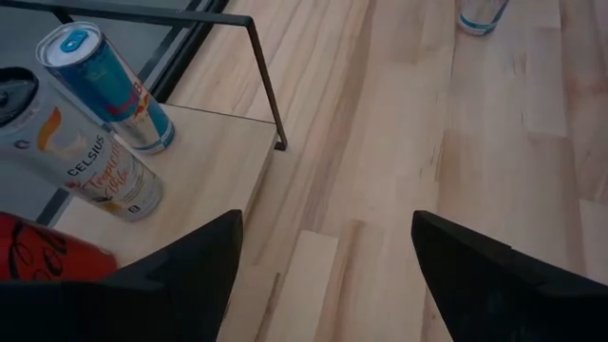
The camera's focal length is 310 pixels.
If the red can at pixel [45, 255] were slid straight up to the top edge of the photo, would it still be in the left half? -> Yes.
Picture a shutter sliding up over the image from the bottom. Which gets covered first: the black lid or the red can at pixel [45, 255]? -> The red can.
